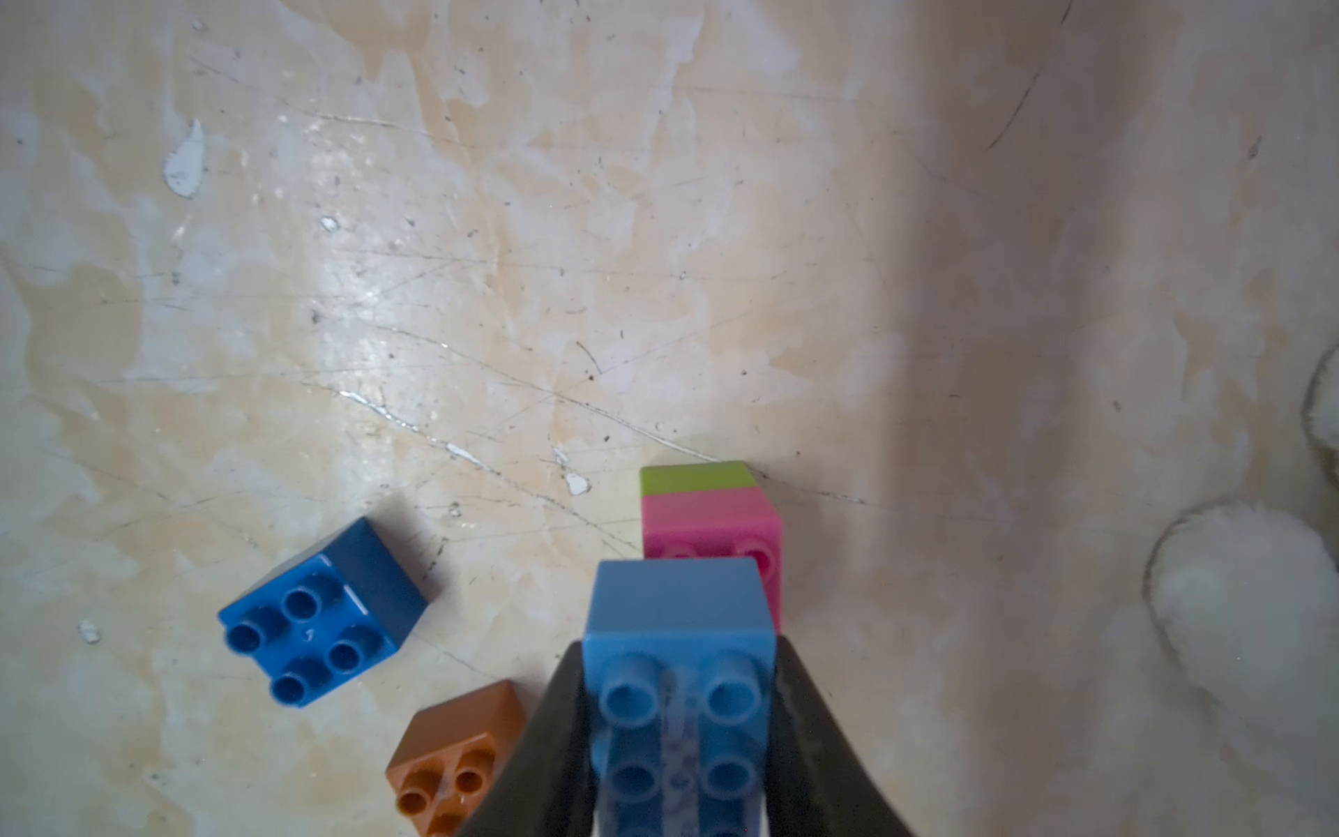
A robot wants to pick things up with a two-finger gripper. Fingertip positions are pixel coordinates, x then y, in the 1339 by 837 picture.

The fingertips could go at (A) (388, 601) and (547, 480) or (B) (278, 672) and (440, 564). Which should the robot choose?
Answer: B

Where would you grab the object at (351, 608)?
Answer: [[240, 665], [457, 547]]

